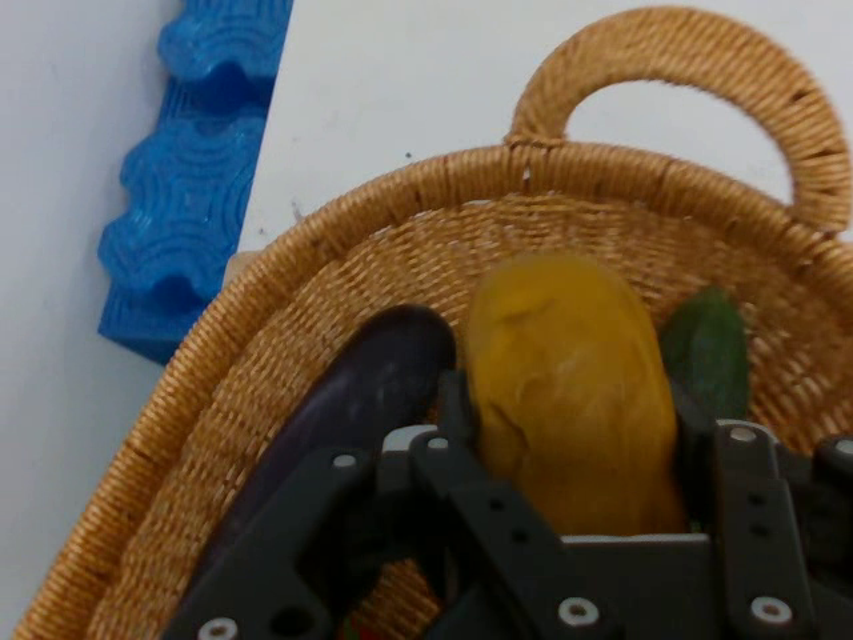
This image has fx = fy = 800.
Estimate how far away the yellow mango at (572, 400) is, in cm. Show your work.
Actual span: about 4.1 cm
Edges: (479, 419), (668, 381)
Span in the image = sqrt((668 - 479)^2 + (419 - 381)^2) = 193 px
Distance from the camera = focal length * actual span / span in the image = 800 * 4.1 / 193 = 17.0 cm
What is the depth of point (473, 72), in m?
0.399
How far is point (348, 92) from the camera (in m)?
0.414
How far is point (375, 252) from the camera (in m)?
0.302
